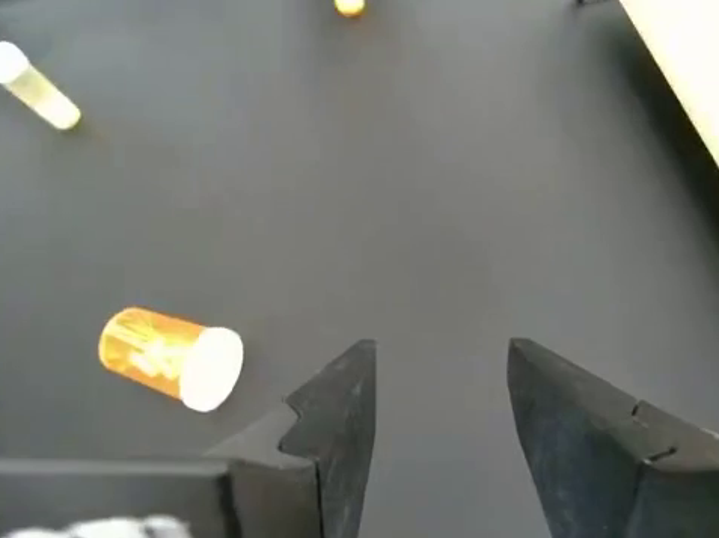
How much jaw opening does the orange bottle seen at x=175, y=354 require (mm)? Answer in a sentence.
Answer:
To grasp the orange bottle seen at x=175, y=354, the gripper must open about 40 millimeters.
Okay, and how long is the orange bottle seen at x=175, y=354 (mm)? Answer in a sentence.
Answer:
In the real world, the longest dimension of the orange bottle seen at x=175, y=354 is about 79 millimeters.
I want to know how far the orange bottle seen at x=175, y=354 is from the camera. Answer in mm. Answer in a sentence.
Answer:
Seen from the camera, the orange bottle seen at x=175, y=354 lies at a depth of 261 millimeters.
